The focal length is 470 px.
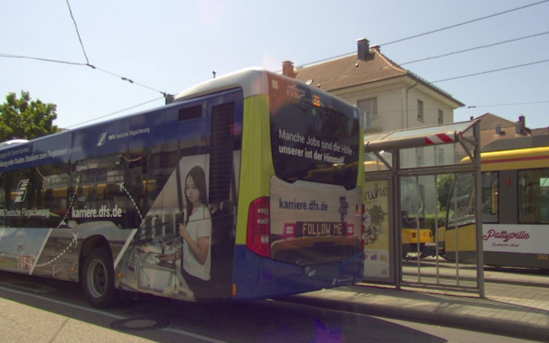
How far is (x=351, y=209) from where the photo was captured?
667 centimetres

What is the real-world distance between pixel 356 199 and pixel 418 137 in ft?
4.62

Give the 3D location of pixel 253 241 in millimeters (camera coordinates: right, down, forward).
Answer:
(-231, 747, 5191)

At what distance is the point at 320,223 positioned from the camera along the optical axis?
238 inches

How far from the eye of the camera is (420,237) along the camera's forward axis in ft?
26.8

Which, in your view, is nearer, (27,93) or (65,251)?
(65,251)

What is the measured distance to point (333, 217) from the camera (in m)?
6.27

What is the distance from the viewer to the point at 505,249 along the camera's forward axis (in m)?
11.5

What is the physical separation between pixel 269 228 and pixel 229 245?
520 millimetres

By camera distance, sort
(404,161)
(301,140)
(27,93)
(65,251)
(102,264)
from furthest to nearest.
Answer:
1. (27,93)
2. (404,161)
3. (65,251)
4. (102,264)
5. (301,140)

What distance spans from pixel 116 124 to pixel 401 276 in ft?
17.6

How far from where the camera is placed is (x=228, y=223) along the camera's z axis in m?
5.41

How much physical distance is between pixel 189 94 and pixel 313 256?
255cm

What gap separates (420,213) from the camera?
27.1ft

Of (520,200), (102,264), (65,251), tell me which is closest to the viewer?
(102,264)

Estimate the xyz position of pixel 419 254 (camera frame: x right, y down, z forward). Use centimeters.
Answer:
(240, 135, 800)

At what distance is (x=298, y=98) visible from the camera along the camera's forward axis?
5.84 m

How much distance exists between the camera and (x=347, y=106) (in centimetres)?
686

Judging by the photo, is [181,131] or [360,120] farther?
[360,120]

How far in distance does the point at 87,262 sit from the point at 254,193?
150 inches

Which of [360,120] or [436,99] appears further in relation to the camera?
[436,99]

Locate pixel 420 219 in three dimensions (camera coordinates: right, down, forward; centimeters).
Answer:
(251, 81, 827)

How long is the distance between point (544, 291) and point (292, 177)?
248 inches
